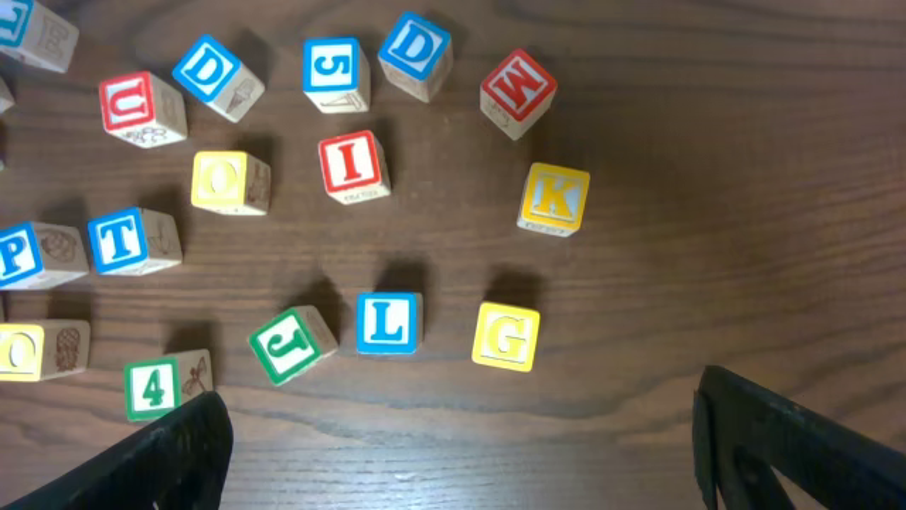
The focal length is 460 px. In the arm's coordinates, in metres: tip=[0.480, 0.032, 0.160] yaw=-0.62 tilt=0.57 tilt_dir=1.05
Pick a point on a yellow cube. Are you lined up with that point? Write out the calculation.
Yellow cube: pixel (507, 323)
Where the gripper would land: (466, 355)
Error right in the image ≈ 0.020 m
Error up in the image ≈ 0.018 m
Image right, in the arm's axes = (cos(yaw), sin(yaw)) = (cos(-0.62), sin(-0.62)) = (0.814, -0.581)
Image up, in the arm's axes = (-sin(yaw), cos(yaw)) = (0.581, 0.814)
Move = error right × image right + error up × image up = 0.020 × (0.814, -0.581) + 0.018 × (0.581, 0.814) = (0.027, 0.003) m
Goal = tip + move = (0.480, 0.032) + (0.027, 0.003) = (0.507, 0.035) m
Distance to move = √(0.027² + 0.003²) = 0.027 m
Lined up (within 0.02 m)? 0.027 ≥ 0.02, so no
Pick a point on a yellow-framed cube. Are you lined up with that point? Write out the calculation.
Yellow-framed cube: pixel (231, 176)
Where the gripper would land: (466, 355)
Error right in the image ≈ -0.125 m
Error up in the image ≈ 0.095 m
Image right, in the arm's axes = (cos(yaw), sin(yaw)) = (cos(-0.62), sin(-0.62)) = (0.814, -0.581)
Image up, in the arm's axes = (-sin(yaw), cos(yaw)) = (0.581, 0.814)
Move = error right × image right + error up × image up = -0.125 × (0.814, -0.581) + 0.095 × (0.581, 0.814) = (-0.047, 0.150) m
Goal = tip + move = (0.480, 0.032) + (-0.047, 0.150) = (0.433, 0.182) m
Distance to move = √((-0.047)² + 0.150²) = 0.157 m
Lined up (within 0.02 m)? 0.157 ≥ 0.02, so no
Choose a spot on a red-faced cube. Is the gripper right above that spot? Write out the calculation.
Red-faced cube: pixel (143, 106)
Where the gripper would land: (466, 355)
Error right in the image ≈ -0.178 m
Error up in the image ≈ 0.134 m
Image right, in the arm's axes = (cos(yaw), sin(yaw)) = (cos(-0.62), sin(-0.62)) = (0.814, -0.581)
Image up, in the arm's axes = (-sin(yaw), cos(yaw)) = (0.581, 0.814)
Move = error right × image right + error up × image up = -0.178 × (0.814, -0.581) + 0.134 × (0.581, 0.814) = (-0.067, 0.212) m
Goal = tip + move = (0.480, 0.032) + (-0.067, 0.212) = (0.413, 0.244) m
Distance to move = √((-0.067)² + 0.212²) = 0.222 m
Lined up (within 0.02 m)? 0.222 ≥ 0.02, so no
